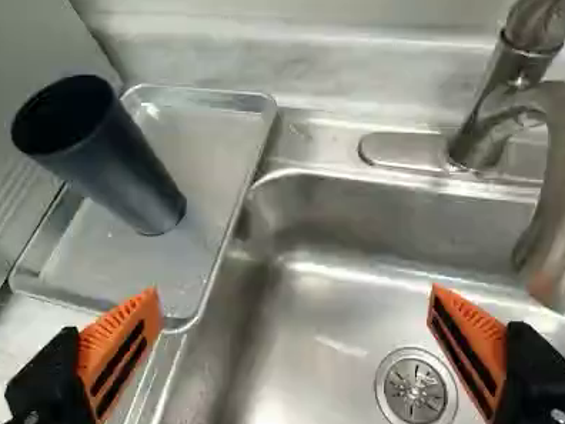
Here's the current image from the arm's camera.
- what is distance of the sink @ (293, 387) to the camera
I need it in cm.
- approximately 50.5 cm
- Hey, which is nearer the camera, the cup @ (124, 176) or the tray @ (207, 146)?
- the cup
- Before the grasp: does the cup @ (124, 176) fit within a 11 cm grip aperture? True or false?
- true
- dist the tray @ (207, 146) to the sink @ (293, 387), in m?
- approximately 0.369 m
